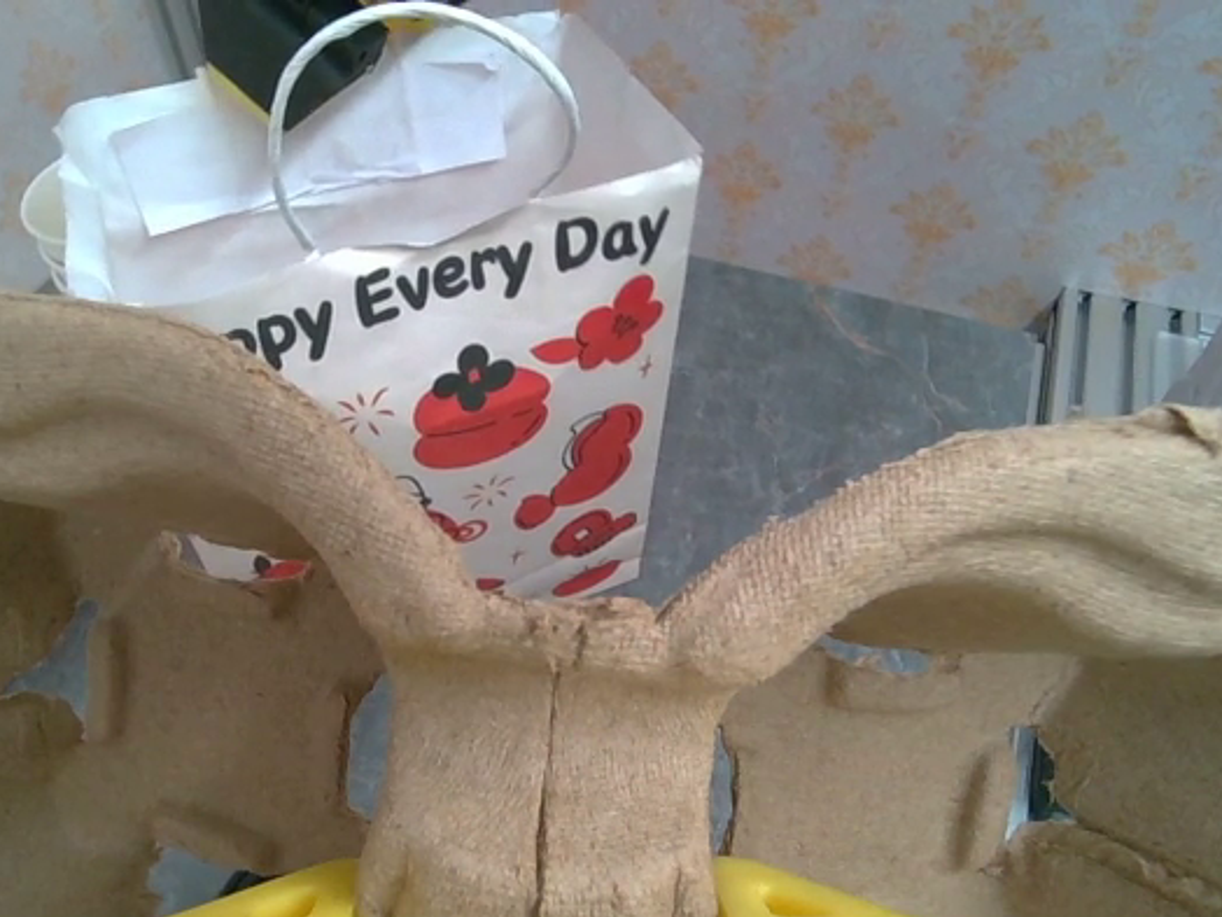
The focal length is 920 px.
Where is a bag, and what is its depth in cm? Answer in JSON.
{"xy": [493, 355], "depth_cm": 32.3}
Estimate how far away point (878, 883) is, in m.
0.12
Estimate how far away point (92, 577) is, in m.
0.12
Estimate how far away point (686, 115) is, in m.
0.67
